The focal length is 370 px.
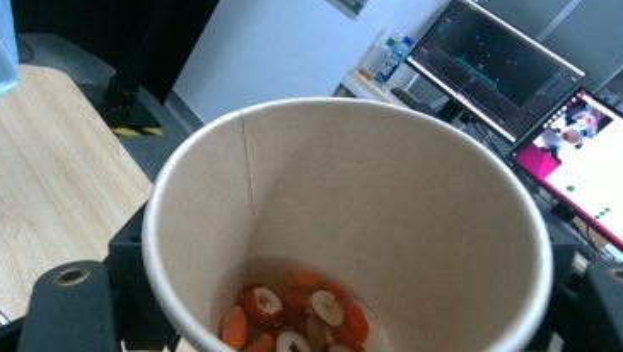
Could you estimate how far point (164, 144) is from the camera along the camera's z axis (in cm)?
163.9

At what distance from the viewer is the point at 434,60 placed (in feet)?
5.655

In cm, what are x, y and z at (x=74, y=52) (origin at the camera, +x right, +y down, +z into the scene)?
(-113.0, -59.0, 169.1)

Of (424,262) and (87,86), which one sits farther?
(87,86)

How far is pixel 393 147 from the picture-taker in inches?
3.98

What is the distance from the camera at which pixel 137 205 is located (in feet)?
1.552

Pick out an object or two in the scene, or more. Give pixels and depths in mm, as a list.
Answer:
- cup [407,192]: 104 mm

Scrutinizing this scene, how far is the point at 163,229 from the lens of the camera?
0.070 metres

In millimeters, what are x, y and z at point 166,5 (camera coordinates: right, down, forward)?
(-573, -670, 1422)

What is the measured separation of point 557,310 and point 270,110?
0.245 feet

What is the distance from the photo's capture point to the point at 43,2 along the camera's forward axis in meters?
1.423

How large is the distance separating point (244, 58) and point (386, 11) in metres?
0.657

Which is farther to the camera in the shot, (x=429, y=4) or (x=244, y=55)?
(x=244, y=55)

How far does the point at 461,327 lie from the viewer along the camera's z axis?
0.279 ft

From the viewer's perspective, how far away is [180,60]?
1579mm

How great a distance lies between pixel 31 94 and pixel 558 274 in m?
0.641

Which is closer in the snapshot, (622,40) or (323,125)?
(323,125)

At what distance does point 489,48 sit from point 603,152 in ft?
1.957
